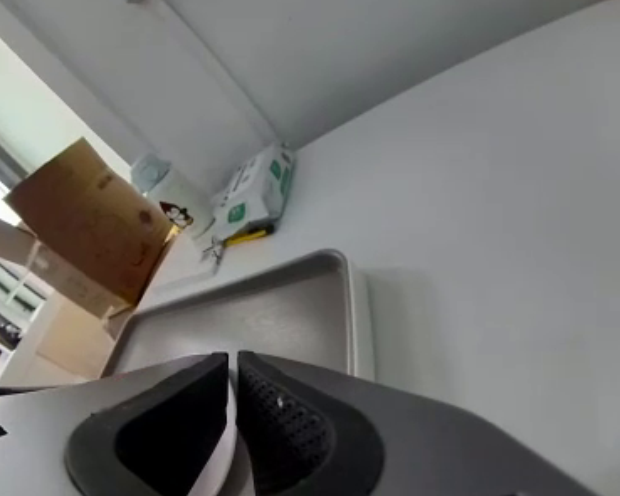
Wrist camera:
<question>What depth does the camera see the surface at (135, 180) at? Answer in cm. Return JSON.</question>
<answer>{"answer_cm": 37.4}</answer>
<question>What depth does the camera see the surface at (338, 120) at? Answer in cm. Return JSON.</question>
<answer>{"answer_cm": 53.9}</answer>
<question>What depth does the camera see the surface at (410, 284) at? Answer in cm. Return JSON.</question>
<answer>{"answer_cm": 20.1}</answer>
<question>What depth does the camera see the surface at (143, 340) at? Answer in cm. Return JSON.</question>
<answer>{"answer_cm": 31.5}</answer>
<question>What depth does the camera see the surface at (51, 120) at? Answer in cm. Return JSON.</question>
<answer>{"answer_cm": 67.1}</answer>
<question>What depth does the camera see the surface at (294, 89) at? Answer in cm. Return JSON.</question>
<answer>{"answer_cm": 48.8}</answer>
